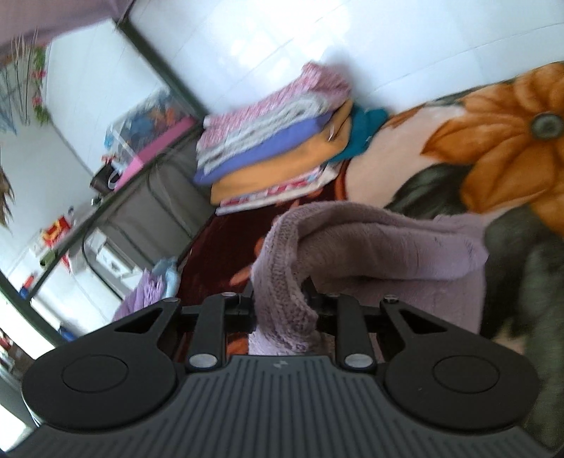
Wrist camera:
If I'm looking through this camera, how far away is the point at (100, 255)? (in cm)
68.7
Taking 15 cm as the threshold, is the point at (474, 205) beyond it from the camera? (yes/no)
Yes
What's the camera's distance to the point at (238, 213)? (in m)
0.712
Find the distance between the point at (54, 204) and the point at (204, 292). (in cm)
167.9
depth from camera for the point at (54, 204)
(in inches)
53.1
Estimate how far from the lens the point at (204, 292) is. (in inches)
20.8
